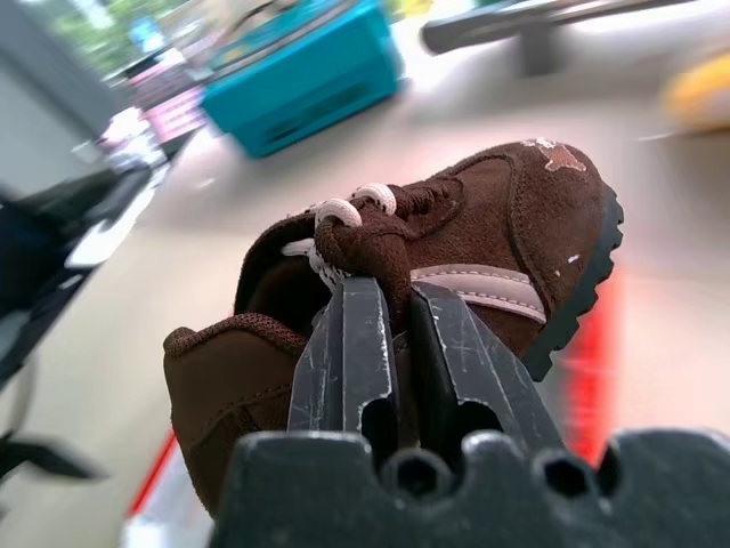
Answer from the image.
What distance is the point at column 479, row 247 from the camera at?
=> roughly 12.9 cm
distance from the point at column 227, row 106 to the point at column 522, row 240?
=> roughly 42.4 cm
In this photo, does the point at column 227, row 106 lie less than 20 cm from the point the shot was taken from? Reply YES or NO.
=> NO
